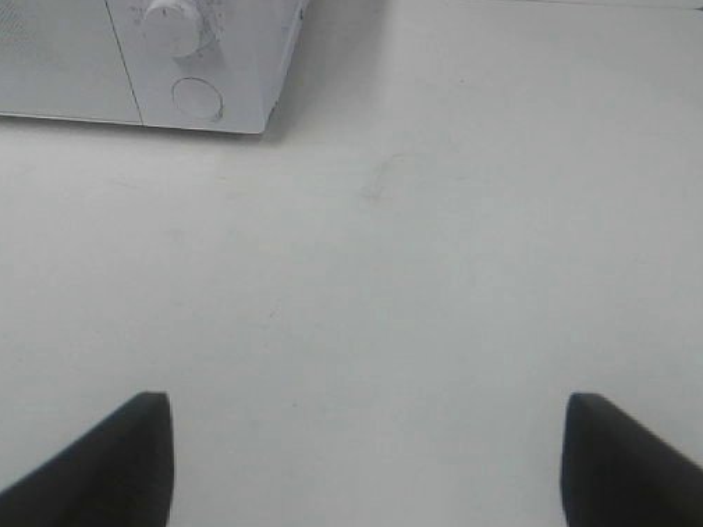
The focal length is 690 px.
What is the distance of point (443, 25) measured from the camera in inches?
25.32

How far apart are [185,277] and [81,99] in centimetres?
17.3

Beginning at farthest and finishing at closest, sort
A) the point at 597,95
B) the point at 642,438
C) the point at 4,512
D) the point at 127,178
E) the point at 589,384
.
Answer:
the point at 597,95 > the point at 127,178 > the point at 589,384 > the point at 642,438 > the point at 4,512

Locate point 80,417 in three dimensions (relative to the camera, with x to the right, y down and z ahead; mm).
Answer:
(-147, 84, 386)

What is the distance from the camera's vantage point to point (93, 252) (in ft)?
1.526

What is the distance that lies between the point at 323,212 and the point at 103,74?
184 mm

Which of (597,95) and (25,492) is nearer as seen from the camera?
(25,492)

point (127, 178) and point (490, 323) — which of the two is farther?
point (127, 178)

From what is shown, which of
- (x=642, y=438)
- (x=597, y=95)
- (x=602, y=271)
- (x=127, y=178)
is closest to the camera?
(x=642, y=438)

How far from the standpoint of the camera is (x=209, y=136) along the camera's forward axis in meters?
0.544

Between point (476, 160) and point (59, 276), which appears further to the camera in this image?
point (476, 160)

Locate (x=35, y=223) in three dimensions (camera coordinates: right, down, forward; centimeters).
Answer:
(-21.5, -2.8, 48.3)

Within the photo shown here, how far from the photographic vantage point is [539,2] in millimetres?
668

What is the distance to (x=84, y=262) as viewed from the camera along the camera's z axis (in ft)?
1.506

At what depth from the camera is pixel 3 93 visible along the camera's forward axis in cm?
52.3

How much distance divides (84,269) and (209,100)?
14.7cm

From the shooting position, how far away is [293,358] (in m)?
0.407

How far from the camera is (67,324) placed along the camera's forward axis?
427mm

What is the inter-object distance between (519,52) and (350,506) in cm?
43.4

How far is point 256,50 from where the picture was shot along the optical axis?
1.554 ft

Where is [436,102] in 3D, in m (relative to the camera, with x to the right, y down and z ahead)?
(0.070, -0.132, 0.567)

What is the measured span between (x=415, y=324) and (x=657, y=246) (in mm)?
177
